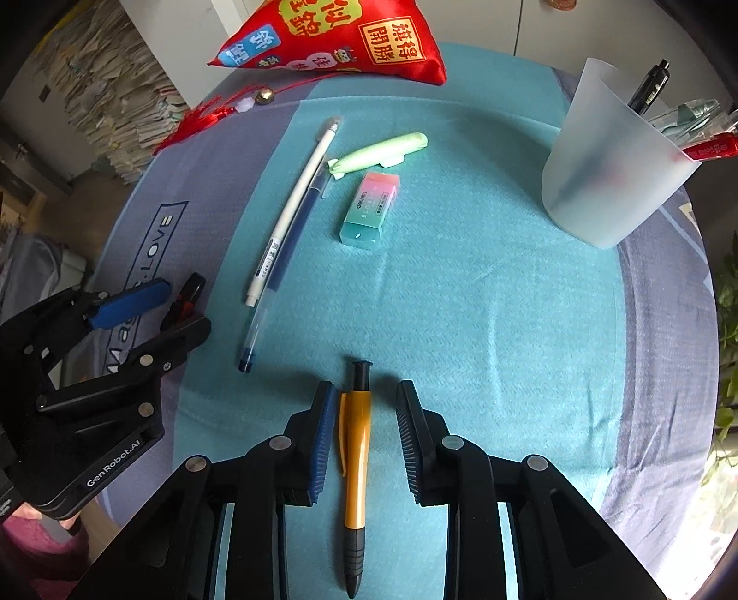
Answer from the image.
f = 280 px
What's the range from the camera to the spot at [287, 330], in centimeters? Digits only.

14.1

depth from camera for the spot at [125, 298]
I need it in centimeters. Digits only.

12.3

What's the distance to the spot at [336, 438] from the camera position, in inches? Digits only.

4.8

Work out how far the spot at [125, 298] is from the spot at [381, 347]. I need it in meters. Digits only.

0.151

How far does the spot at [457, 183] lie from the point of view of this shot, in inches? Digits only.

6.0

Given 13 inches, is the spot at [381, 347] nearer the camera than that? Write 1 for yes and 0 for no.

1

